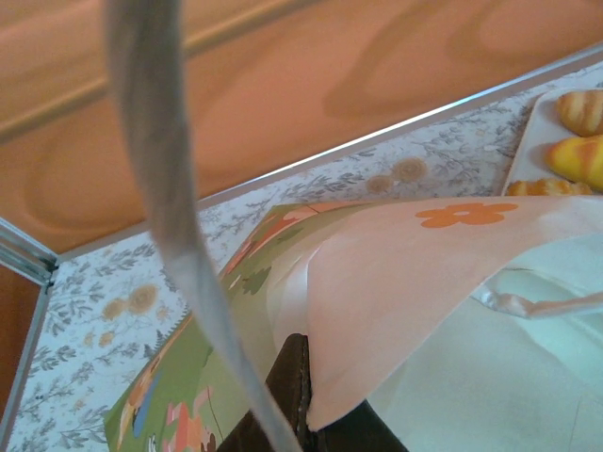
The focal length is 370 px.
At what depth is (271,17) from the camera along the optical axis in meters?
0.388

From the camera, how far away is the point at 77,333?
445 millimetres

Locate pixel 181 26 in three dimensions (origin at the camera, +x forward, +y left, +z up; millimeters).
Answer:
(373, 124, 203)

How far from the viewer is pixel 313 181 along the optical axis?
47.5cm

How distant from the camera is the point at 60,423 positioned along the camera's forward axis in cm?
37.9

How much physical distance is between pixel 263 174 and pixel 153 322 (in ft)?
0.812

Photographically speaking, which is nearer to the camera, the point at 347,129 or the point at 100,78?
the point at 100,78

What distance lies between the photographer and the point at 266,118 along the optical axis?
1.555 ft

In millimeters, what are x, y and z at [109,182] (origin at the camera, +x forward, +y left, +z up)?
(500, 263, 59)

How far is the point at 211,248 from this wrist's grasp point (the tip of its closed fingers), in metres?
0.383

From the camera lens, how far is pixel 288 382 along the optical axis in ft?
0.219

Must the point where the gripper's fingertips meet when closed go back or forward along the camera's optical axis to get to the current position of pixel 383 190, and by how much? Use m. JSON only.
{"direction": "forward", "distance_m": 0.335}

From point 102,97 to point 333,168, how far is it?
28.3 centimetres

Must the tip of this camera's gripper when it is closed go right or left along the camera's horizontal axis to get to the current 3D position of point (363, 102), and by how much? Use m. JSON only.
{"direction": "right", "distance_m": 0.079}

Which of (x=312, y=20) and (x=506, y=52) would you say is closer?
(x=312, y=20)

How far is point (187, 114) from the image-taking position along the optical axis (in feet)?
1.453

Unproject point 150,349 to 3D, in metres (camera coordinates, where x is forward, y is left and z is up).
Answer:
(0.400, 0.166, -0.137)

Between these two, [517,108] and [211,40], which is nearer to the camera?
[211,40]

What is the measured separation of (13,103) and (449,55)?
0.509m

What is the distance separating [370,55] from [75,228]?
486 mm

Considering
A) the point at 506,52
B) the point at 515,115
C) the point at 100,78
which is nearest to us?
the point at 100,78

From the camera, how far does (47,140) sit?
1.436ft

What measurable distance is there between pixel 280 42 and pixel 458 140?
0.780ft

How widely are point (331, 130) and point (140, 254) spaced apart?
308 millimetres

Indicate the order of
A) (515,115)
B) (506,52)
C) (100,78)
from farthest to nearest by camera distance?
1. (506,52)
2. (515,115)
3. (100,78)

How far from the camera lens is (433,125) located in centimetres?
46.8

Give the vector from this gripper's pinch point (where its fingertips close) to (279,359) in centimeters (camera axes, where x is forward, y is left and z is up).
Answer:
(-1.9, 0.6, 0.5)
